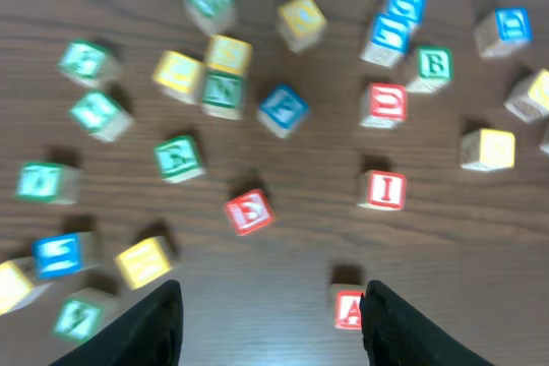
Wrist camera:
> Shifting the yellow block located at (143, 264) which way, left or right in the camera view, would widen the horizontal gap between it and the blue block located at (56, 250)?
Right
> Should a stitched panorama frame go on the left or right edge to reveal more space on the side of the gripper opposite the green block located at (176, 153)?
Right
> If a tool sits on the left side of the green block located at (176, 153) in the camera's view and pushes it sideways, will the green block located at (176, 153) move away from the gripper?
No
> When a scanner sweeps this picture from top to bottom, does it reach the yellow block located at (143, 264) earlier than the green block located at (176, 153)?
No
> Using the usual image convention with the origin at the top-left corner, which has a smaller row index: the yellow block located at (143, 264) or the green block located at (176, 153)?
The green block
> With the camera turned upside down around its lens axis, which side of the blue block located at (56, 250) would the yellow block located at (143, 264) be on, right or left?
Left
